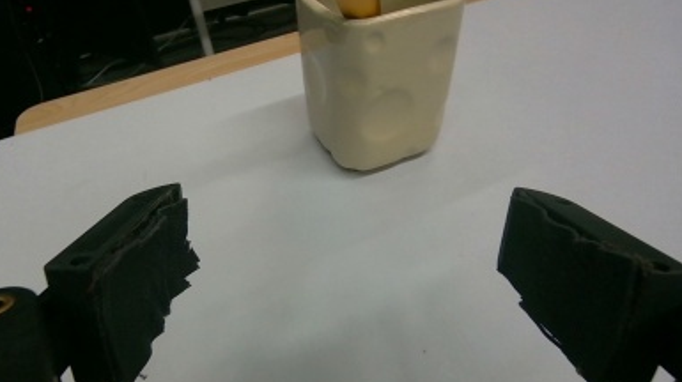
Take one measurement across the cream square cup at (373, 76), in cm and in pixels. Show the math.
Physical size ≈ 9.4 cm
Opposite edges: (303, 76), (450, 76)
Size in the image = 450 - 303 = 147 px
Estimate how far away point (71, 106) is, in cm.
41.7
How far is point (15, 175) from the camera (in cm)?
30.6
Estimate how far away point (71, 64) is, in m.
1.683
